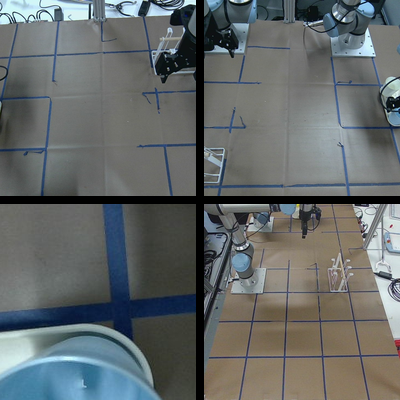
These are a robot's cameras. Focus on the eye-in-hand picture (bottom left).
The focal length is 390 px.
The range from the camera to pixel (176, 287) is 201 mm.
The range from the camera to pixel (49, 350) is 189 mm.
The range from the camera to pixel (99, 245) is 201 mm.
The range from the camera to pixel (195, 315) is 202 mm.
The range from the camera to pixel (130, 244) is 200 mm.
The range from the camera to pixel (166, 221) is 197 mm.
